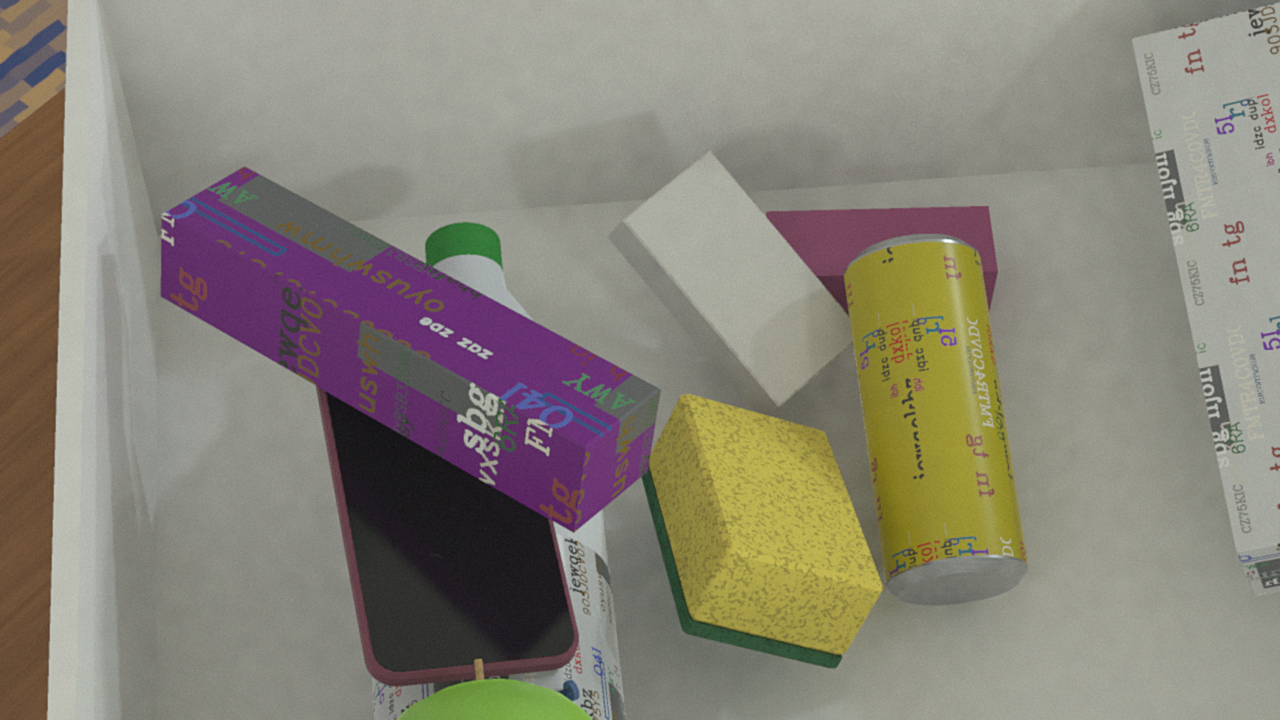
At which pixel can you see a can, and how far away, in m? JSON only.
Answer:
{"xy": [934, 421], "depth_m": 0.957}

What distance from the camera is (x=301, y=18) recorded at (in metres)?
0.98

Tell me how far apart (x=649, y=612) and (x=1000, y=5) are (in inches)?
10.79

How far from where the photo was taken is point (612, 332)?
1058 millimetres

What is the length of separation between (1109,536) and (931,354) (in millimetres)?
110

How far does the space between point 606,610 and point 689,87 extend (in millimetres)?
234

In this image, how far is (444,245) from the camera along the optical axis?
101.1cm

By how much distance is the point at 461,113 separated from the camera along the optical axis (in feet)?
3.40

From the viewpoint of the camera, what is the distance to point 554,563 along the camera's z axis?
2.925 ft

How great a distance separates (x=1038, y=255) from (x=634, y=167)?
0.17 m

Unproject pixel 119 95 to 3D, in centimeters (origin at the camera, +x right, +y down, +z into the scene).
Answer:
(-20.0, -10.1, 99.3)

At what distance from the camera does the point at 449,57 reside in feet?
3.31

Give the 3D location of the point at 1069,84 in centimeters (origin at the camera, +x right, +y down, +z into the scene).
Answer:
(17.6, -11.3, 106.1)

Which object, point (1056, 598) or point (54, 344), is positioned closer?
point (1056, 598)

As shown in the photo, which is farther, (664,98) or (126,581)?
(664,98)

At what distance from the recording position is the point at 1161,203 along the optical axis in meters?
1.10

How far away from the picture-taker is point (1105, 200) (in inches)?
43.27

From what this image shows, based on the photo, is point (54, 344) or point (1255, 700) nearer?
point (1255, 700)
